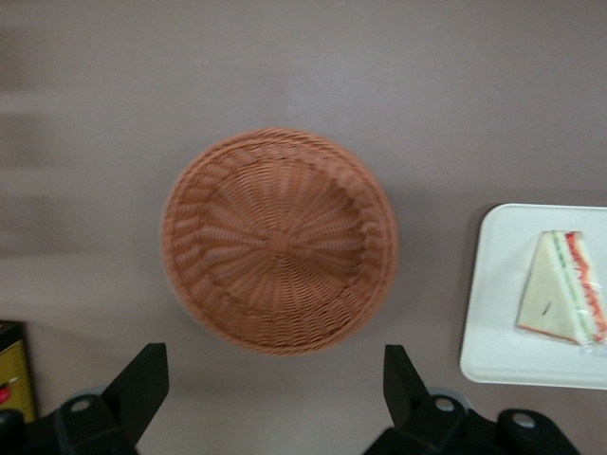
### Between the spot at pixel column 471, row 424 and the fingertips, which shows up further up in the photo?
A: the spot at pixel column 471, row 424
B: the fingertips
B

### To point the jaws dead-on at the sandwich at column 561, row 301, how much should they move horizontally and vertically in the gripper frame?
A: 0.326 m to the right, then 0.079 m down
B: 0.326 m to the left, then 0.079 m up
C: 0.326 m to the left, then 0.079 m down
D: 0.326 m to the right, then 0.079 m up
A

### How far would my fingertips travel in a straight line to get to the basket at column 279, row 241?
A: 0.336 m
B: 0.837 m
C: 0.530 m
A

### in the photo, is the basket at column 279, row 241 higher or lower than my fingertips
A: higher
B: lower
A

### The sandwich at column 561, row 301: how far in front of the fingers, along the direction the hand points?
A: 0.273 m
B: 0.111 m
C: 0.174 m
A

